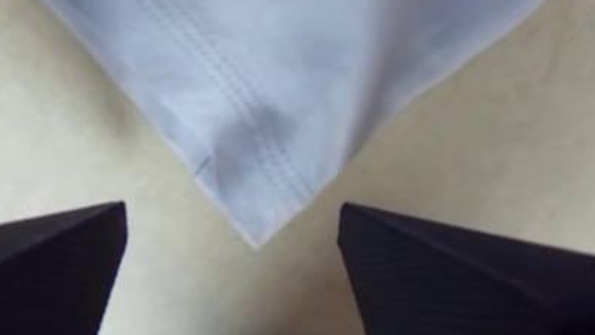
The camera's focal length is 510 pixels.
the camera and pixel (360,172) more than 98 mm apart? Yes
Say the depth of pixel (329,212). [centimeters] 15.5
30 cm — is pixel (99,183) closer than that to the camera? Yes
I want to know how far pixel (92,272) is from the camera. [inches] 3.5
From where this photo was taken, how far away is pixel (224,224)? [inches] 5.8
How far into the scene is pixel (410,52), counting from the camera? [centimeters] 13.3
